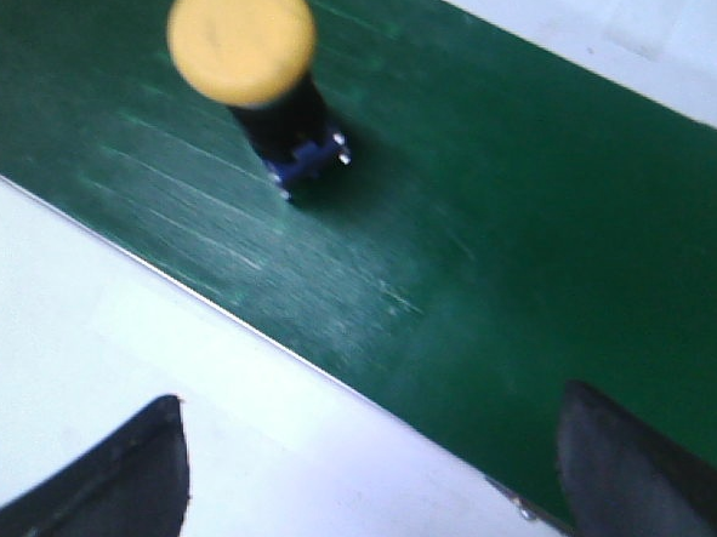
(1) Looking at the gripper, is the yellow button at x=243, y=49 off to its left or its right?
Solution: left
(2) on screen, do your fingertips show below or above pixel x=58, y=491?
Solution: above
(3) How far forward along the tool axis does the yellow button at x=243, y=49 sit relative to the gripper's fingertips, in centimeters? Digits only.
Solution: 6.2
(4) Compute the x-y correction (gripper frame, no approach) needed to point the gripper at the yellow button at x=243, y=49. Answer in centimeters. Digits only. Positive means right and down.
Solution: -3.4, -7.0
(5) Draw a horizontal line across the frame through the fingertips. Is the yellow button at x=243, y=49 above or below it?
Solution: above
